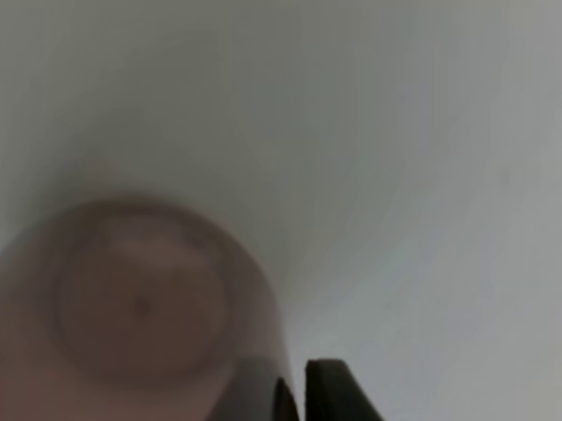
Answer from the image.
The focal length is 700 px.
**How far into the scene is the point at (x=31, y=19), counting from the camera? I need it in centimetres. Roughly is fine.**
About 15 centimetres.

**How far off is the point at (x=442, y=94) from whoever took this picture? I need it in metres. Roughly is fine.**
About 0.15 metres.

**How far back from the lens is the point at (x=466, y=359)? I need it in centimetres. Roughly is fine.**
About 16 centimetres.

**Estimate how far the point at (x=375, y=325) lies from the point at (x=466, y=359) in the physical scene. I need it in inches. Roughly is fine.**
About 1 inch.

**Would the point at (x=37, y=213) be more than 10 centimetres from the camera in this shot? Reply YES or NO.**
YES.

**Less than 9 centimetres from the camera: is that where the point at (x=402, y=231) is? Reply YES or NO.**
NO.

